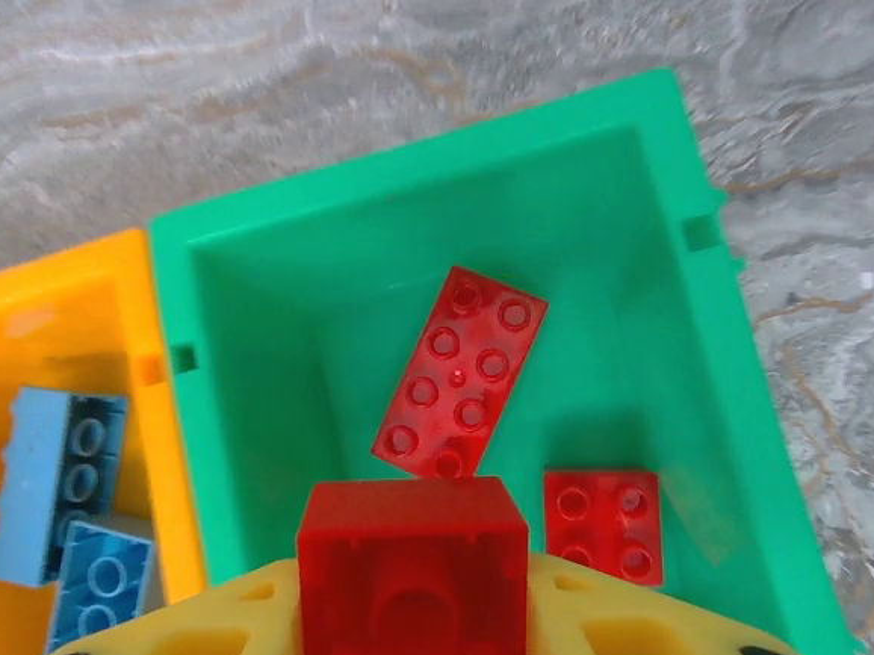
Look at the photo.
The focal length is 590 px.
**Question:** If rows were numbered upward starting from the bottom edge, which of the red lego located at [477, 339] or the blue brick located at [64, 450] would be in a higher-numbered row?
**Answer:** the red lego

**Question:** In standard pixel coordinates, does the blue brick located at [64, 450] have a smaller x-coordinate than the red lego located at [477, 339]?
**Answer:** yes

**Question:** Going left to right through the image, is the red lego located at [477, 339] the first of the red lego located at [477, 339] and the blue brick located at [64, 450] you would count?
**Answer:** no

